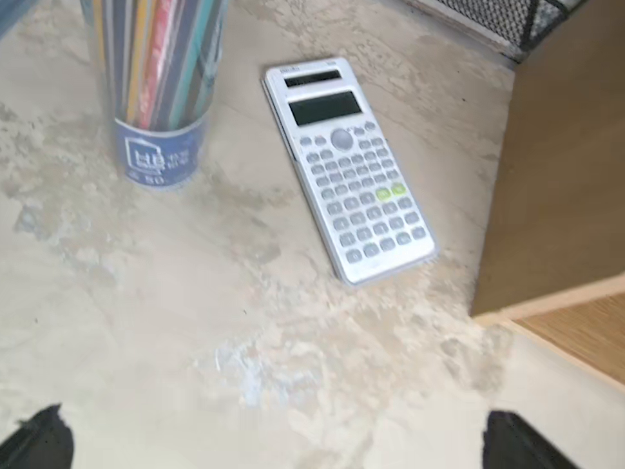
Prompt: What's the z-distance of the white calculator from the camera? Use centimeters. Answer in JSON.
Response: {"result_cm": 31.2}

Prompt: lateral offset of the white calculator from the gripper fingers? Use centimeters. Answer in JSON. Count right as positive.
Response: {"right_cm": 5.8}

